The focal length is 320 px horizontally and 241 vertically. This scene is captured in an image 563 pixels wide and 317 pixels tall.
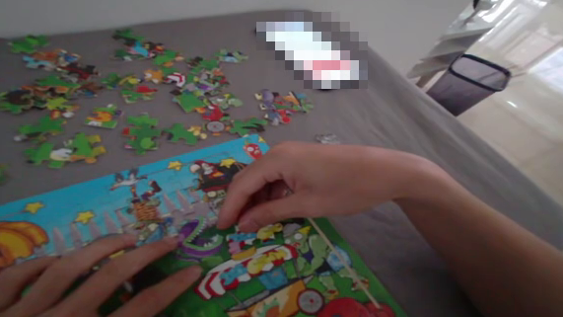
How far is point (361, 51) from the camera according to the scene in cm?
40.5

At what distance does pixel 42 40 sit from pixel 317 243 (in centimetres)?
39.2

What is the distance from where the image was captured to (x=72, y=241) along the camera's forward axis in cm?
22.7

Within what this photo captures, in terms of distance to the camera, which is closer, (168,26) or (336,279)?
(336,279)

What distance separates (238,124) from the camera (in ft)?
1.04

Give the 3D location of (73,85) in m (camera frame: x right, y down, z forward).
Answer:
(-0.209, -0.098, 0.299)

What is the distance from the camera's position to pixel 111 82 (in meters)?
0.31

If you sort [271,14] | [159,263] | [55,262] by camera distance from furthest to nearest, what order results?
1. [271,14]
2. [159,263]
3. [55,262]

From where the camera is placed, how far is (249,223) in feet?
0.74

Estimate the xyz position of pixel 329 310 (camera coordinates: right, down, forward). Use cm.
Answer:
(3.2, 13.8, 23.8)

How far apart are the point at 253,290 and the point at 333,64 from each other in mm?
319

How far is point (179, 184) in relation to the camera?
0.877 feet

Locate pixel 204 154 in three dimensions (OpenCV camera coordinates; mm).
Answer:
(-72, -7, 293)

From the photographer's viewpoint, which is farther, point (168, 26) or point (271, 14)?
point (271, 14)

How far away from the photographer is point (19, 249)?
217mm

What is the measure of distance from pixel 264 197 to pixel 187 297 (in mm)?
101

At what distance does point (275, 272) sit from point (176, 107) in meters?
0.22

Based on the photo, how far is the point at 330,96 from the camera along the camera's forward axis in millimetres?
367

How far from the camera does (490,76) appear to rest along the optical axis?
1.25m

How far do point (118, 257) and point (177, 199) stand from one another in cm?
7.6

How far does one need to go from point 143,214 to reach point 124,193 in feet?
0.09

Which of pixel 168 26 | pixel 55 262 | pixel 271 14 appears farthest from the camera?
pixel 271 14
